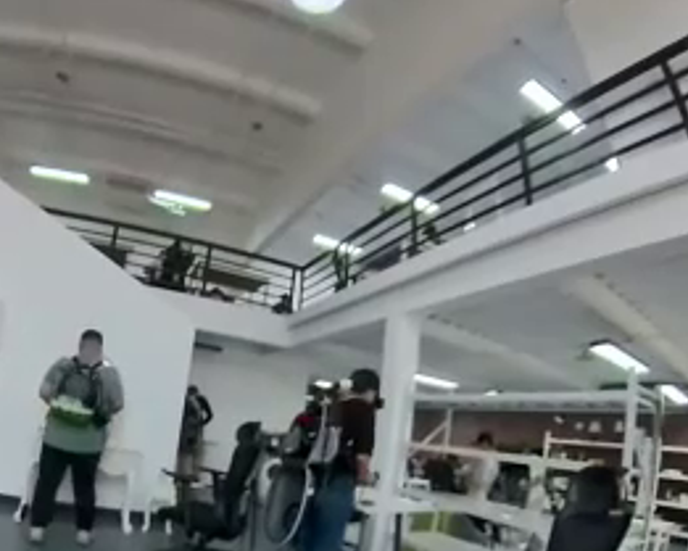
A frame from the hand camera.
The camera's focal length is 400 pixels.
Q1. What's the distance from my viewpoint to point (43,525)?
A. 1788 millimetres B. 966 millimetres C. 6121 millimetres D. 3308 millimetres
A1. A

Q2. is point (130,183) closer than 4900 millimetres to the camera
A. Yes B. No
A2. B

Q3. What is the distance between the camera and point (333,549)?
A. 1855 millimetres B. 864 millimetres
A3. A

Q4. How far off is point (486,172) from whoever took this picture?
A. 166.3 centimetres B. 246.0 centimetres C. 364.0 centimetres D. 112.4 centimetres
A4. C

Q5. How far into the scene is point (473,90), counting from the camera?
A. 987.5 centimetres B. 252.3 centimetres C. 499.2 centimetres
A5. C

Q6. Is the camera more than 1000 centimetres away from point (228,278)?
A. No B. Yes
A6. A

